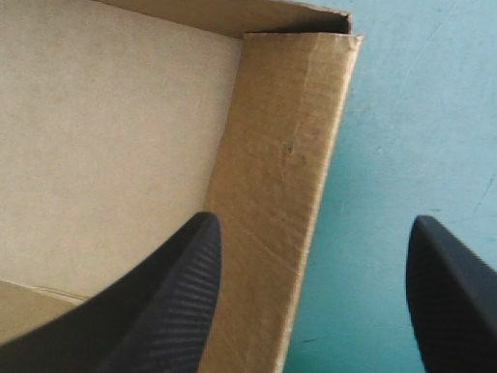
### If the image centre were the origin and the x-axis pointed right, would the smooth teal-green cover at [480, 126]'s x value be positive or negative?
Positive.

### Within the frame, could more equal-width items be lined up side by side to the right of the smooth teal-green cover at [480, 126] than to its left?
No.

